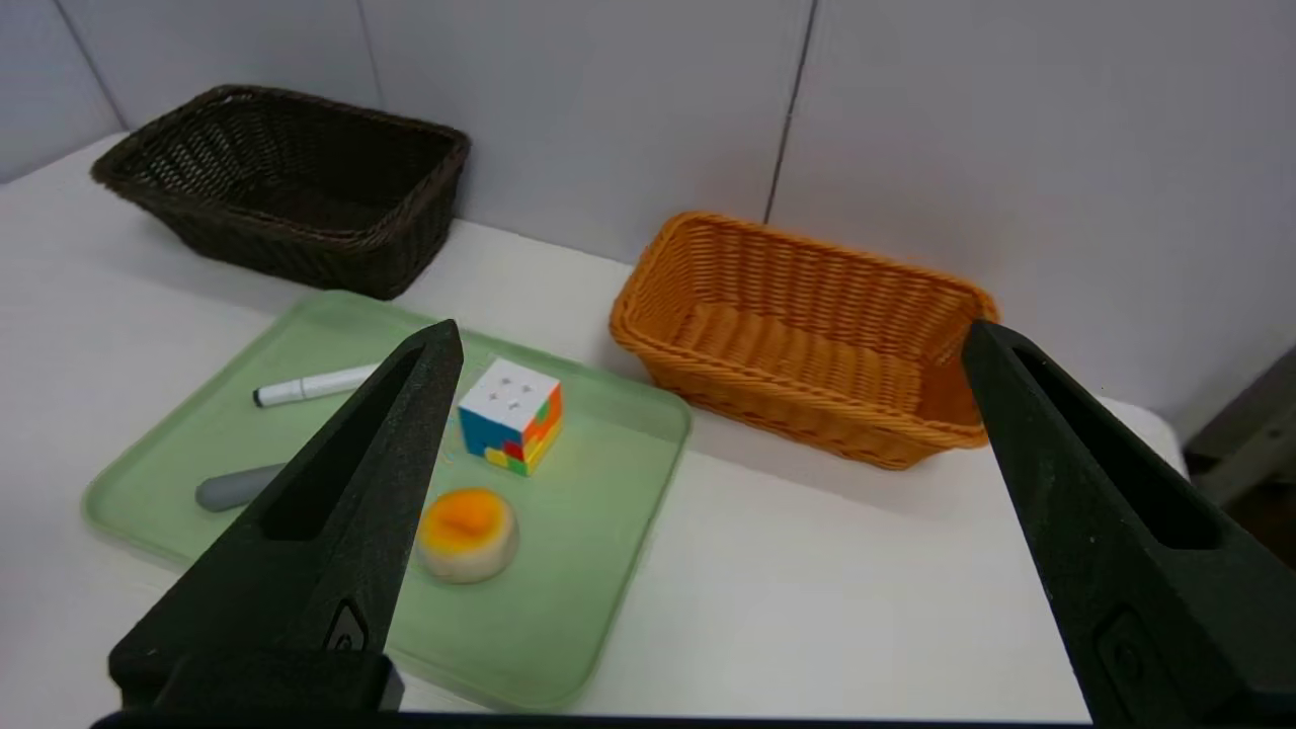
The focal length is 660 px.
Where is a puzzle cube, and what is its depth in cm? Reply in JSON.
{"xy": [510, 406], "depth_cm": 46.7}
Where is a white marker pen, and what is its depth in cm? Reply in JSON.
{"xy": [286, 393], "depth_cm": 51.3}
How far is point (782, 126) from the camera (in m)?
0.54
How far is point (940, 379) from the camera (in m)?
0.56
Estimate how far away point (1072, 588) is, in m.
0.08
